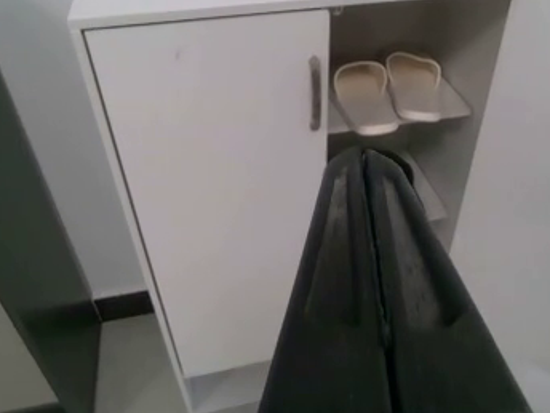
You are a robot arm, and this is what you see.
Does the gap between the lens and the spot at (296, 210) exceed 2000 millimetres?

no

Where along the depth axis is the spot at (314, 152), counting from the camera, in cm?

Close to 63.1 centimetres.

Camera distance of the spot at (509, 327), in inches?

The camera is 33.3 inches from the spot at (509, 327).

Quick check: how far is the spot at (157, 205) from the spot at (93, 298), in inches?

It comes to 21.2 inches.

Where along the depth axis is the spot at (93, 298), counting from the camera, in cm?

The depth is 109.0 centimetres.

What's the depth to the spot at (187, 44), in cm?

Its depth is about 52.5 centimetres.

